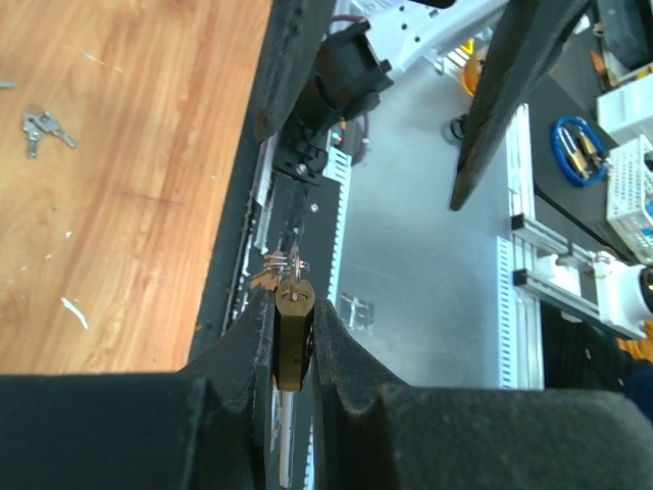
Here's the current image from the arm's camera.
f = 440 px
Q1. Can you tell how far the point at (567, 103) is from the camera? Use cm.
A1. The point at (567, 103) sits about 118.0 cm away.

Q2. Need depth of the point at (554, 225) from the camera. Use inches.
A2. The point at (554, 225) sits about 38.4 in away.

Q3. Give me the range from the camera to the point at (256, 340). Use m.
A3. Close to 0.098 m.

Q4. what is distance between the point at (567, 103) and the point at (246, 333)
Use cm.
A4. Roughly 131.1 cm.

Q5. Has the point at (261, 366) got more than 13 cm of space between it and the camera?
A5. Nope.

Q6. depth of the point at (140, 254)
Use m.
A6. It's 0.419 m away.

